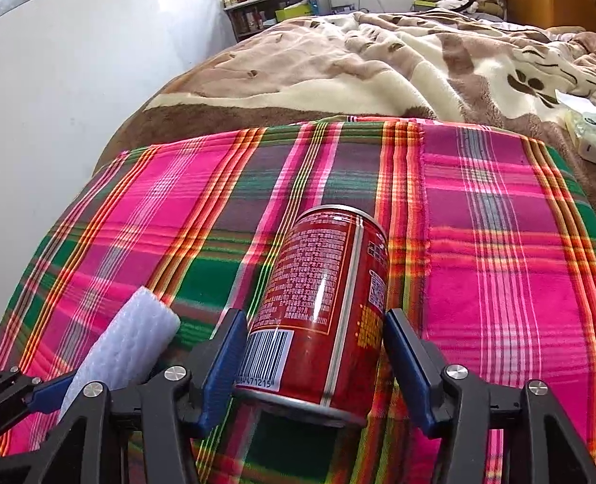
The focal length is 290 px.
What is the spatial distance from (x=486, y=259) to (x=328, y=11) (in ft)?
7.77

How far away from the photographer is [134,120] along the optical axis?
508 millimetres

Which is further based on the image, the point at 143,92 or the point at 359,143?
the point at 143,92

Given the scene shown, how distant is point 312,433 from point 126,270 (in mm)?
178

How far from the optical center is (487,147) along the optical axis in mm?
200

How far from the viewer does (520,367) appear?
3.88 inches

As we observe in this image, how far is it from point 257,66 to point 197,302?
1.914 feet

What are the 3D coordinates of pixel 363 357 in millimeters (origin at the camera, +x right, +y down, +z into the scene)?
(23, 41, 96)

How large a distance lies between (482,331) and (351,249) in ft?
0.26

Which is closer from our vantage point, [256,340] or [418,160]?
[256,340]

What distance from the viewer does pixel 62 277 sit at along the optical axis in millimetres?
220

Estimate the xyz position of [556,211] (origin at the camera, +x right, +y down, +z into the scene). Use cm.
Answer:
(17.9, -2.2, 14.5)

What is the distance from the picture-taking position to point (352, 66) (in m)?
0.51

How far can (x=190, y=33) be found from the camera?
4.576 feet

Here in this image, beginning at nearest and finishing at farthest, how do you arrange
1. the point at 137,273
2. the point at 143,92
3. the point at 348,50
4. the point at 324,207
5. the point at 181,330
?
1. the point at 324,207
2. the point at 181,330
3. the point at 137,273
4. the point at 348,50
5. the point at 143,92

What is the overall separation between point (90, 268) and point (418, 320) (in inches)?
10.22

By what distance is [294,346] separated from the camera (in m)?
0.09

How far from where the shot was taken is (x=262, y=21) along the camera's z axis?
5.700 ft

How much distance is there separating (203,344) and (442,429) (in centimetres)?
7.8

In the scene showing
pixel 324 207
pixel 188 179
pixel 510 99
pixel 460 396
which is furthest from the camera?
pixel 510 99

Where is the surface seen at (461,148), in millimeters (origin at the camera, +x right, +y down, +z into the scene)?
(133, -77, 205)

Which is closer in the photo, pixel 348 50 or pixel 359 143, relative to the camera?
pixel 359 143

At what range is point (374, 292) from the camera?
0.11 m
